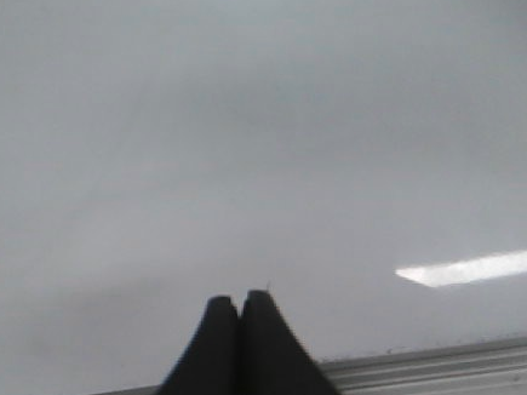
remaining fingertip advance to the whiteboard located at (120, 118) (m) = 0.099
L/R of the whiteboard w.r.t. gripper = left
